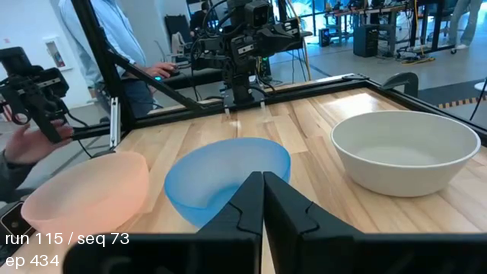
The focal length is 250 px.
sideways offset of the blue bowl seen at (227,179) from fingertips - left: 3.2 centimetres
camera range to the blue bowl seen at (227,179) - 37.8 centimetres
